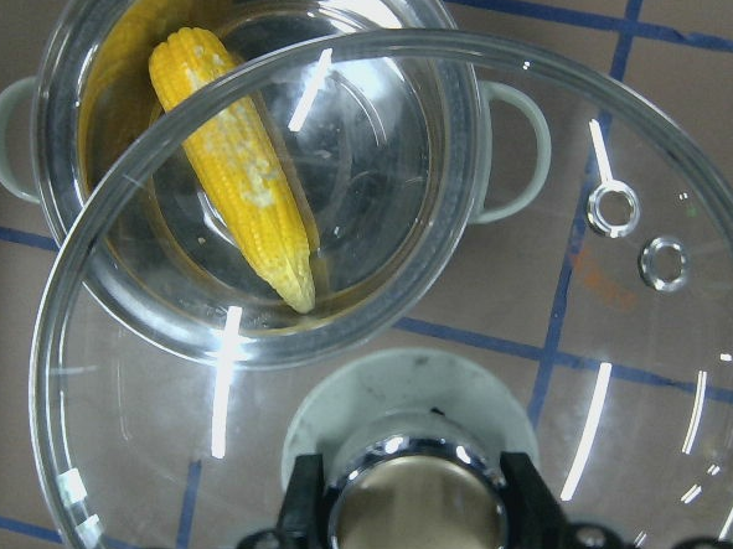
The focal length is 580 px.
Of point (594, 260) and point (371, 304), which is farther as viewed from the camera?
point (594, 260)

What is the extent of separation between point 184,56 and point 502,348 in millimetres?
290

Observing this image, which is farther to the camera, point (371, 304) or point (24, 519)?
point (24, 519)

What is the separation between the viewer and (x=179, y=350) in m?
0.317

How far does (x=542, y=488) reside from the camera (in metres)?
0.132

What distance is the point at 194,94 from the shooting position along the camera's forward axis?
0.182 m

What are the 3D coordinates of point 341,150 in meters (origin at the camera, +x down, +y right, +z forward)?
(-0.083, -0.017, 0.385)

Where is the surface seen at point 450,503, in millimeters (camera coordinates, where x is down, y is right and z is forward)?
(51, 19, 127)

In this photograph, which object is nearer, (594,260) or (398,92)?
(398,92)

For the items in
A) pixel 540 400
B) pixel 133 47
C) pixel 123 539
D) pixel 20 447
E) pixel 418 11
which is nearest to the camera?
pixel 418 11

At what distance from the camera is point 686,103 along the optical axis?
0.400m

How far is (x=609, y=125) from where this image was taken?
0.180m

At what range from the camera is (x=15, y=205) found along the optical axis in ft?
1.492

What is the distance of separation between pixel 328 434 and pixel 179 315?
192mm

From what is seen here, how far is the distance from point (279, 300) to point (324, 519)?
239 mm

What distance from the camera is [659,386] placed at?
417mm

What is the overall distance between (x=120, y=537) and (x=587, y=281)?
0.366 meters

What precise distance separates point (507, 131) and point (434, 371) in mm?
304

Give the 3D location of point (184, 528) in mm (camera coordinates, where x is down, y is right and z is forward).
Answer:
(171, -123, 387)

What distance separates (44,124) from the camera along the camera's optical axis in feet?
1.006

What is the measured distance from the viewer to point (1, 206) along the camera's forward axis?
456 mm

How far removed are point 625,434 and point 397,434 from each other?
0.349 meters

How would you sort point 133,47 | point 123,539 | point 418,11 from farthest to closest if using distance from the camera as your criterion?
point 123,539, point 133,47, point 418,11
